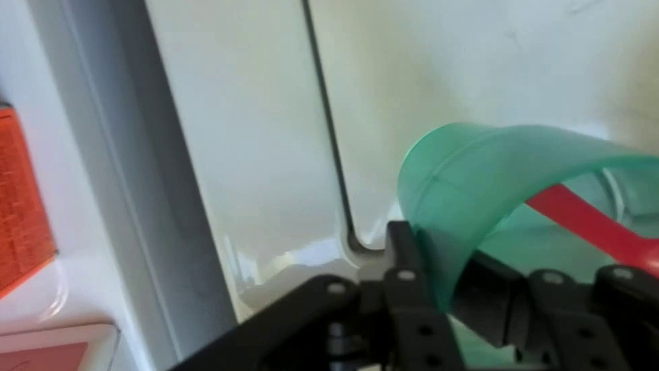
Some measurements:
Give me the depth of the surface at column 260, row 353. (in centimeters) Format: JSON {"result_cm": 9.5}
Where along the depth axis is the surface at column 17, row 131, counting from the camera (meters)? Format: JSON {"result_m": 0.292}
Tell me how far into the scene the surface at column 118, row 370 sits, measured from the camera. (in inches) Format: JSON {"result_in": 12.8}
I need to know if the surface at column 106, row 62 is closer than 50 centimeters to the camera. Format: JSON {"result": true}
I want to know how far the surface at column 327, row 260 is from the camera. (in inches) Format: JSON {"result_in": 12.3}
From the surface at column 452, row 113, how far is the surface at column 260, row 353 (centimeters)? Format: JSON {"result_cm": 21.4}
